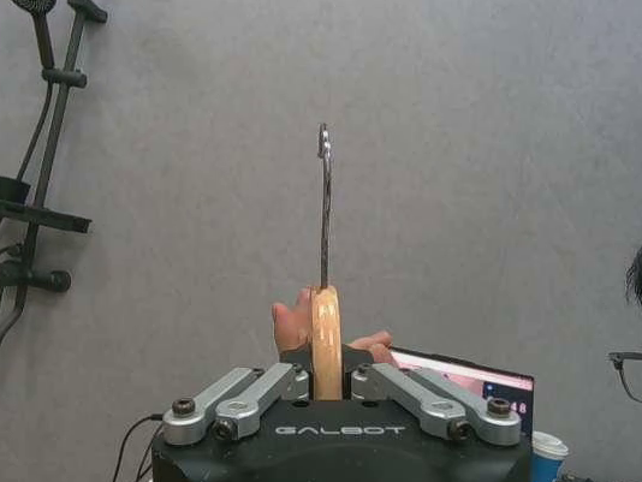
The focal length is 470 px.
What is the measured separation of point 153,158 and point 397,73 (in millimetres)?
679

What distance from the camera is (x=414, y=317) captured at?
3.946ft

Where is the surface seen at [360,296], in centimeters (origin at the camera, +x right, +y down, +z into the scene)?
(9.8, 14.2, 121.0)

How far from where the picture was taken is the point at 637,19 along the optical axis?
1210 millimetres

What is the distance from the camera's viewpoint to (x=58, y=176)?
49.59 inches

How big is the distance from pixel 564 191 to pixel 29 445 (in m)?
1.56

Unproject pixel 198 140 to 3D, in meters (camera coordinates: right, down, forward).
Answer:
(-0.326, -0.269, 1.245)

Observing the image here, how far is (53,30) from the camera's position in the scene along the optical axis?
1.27 meters

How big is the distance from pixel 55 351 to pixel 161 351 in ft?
0.98

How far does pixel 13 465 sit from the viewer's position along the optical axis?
1.23 metres

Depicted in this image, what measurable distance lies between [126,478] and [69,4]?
1231mm

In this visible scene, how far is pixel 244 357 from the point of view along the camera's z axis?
1214 millimetres

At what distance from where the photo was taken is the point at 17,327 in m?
1.25

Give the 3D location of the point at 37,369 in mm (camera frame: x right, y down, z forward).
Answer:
(-772, 351, 1236)

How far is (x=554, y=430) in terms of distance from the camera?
118.0 cm

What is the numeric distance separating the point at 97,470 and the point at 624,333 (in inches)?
55.15

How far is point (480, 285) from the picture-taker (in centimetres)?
119.9

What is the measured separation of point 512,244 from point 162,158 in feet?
3.06
